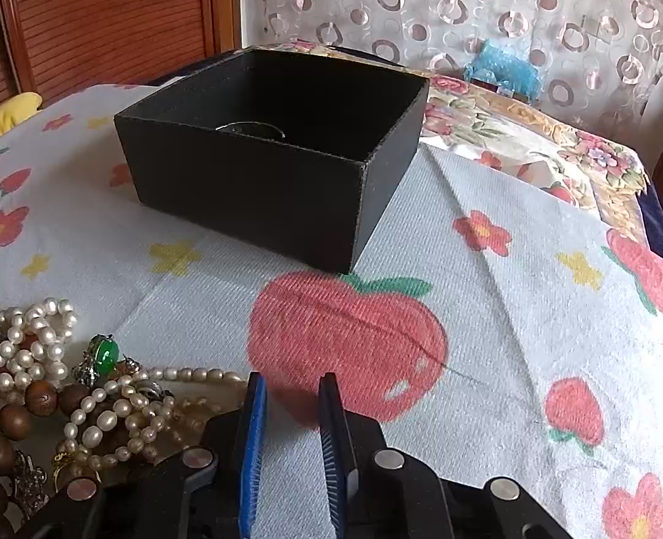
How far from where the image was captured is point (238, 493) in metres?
0.067

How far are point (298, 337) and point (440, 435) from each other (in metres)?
0.064

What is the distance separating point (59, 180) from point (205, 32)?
1.170 m

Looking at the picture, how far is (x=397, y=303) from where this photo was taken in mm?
157

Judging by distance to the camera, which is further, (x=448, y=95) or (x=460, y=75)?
(x=460, y=75)

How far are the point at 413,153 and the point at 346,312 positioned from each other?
0.123 m

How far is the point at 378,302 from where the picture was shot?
6.18 inches

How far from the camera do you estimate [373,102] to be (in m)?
0.220

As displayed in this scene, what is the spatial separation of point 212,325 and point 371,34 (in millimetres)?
2060

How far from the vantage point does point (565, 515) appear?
96 millimetres

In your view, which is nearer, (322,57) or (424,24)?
(322,57)

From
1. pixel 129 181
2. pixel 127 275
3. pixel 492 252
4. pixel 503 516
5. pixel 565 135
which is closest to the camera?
pixel 503 516

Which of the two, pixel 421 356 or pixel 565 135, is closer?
pixel 421 356

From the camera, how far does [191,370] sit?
0.404ft

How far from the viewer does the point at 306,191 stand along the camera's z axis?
0.139 m

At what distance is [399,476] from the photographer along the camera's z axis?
0.232 ft

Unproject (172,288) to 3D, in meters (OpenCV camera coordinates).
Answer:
(-0.068, 0.008, 0.153)

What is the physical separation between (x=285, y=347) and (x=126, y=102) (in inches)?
12.10

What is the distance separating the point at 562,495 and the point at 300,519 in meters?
0.097

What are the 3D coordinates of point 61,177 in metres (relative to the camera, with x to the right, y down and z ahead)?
(-0.189, -0.069, 0.212)

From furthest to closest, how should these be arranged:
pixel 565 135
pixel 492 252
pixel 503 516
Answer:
pixel 565 135 → pixel 492 252 → pixel 503 516

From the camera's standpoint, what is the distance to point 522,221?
0.208 metres

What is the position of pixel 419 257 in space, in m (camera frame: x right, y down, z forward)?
(0.042, -0.006, 0.178)
